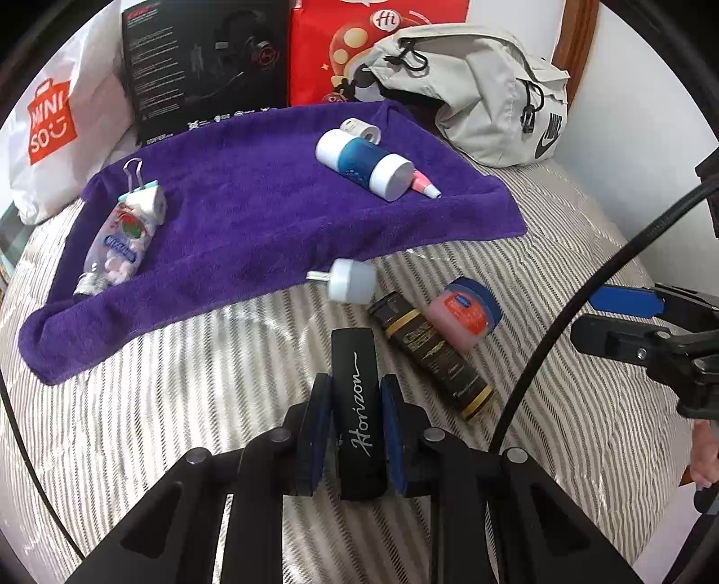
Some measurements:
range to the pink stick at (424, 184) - 20.2 centimetres
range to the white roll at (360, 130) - 22.0 centimetres
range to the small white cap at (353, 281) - 13.5 centimetres
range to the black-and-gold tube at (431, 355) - 12.9 centimetres
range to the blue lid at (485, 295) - 14.0 centimetres
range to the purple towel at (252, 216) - 17.8 centimetres
